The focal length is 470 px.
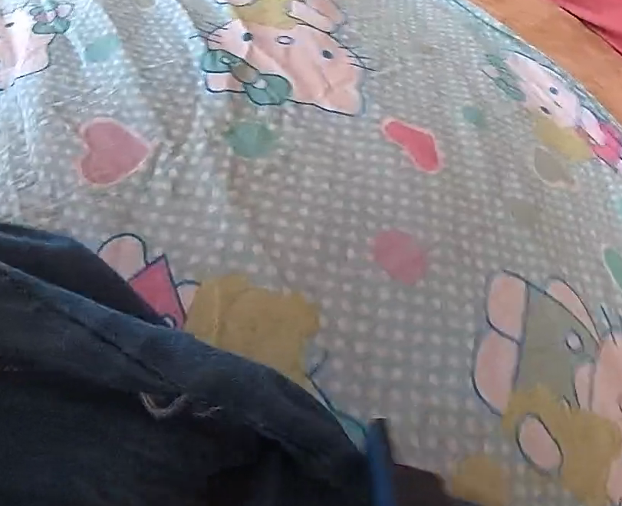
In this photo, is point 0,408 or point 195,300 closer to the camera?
point 0,408

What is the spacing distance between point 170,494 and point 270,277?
0.244ft

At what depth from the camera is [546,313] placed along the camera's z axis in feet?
0.53

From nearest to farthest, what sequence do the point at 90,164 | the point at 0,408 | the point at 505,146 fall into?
the point at 0,408 → the point at 90,164 → the point at 505,146

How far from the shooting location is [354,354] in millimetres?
142

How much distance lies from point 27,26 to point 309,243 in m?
0.23

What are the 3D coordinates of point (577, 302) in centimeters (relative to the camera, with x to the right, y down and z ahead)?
(10.8, 1.7, 16.8)

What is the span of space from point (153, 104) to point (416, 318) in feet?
0.45

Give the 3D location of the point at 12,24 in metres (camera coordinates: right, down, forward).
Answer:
(-0.181, -0.147, 0.222)

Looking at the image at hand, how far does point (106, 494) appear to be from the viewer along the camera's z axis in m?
0.10

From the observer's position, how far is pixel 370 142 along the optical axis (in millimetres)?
196

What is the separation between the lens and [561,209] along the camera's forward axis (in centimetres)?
19.8

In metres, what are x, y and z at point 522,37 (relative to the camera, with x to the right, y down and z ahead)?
(0.158, -0.171, 0.309)

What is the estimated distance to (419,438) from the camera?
12.9 centimetres

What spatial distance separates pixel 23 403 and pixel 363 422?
0.10 m

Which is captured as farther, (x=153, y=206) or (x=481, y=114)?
(x=481, y=114)

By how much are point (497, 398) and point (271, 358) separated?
0.07 metres

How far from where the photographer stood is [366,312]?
0.15 meters

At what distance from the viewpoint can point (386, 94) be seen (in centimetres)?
21.9

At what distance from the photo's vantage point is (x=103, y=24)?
0.22 metres

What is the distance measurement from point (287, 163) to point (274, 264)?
0.05 metres

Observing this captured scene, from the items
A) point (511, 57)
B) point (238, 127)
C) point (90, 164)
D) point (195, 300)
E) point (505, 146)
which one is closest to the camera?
point (195, 300)

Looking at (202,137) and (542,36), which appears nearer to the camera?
(202,137)
